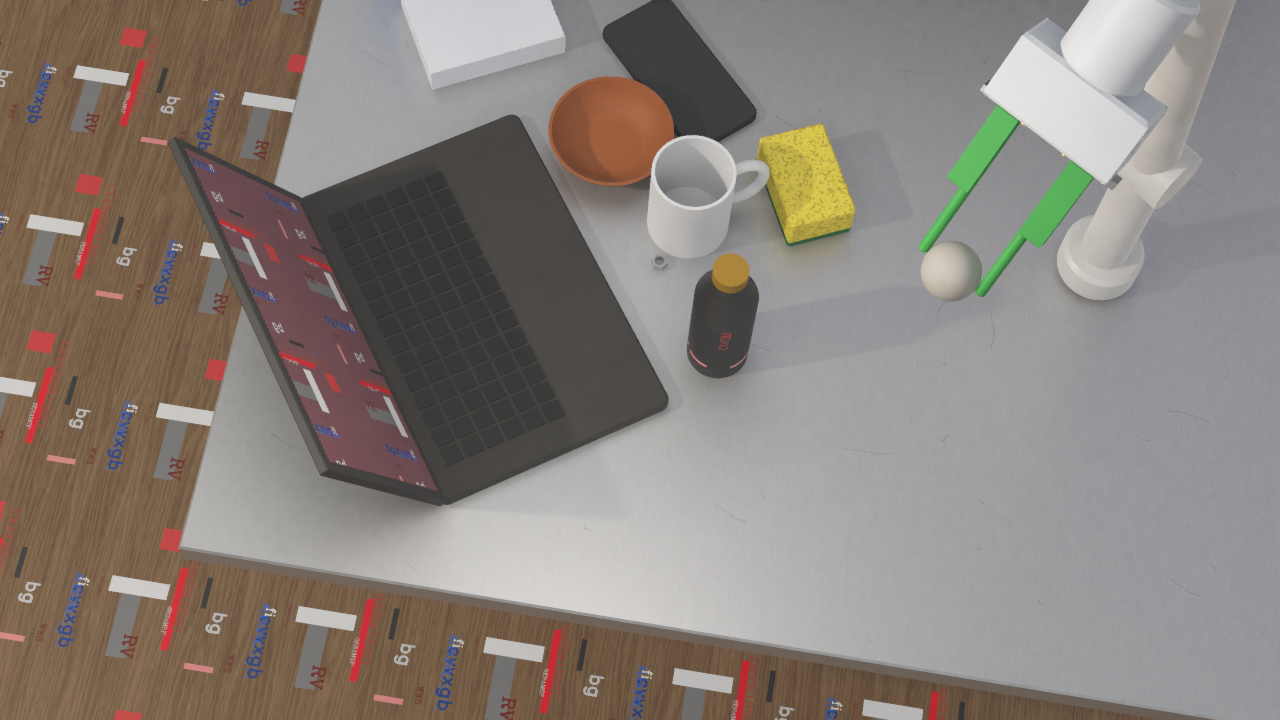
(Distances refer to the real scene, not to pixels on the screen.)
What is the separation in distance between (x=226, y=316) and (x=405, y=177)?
2.464 feet

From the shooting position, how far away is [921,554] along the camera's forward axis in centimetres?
180.6

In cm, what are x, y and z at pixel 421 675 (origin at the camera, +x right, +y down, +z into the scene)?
(-24.9, 35.9, 243.0)

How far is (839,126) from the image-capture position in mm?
1973

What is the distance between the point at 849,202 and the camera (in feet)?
6.214

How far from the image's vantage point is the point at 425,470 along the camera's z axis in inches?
70.55

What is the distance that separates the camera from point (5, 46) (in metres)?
2.745

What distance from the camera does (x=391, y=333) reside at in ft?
6.089

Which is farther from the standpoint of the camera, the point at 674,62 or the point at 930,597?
the point at 674,62

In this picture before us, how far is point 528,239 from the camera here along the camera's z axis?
1900 millimetres

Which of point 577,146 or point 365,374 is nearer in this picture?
point 365,374

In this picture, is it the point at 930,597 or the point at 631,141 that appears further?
the point at 631,141

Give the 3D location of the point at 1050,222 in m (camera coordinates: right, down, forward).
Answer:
(0.279, -0.093, 1.447)

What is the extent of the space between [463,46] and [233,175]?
10.92 inches

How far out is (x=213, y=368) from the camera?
2574 mm

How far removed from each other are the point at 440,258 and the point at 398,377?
0.120 meters

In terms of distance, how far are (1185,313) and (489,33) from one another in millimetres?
681
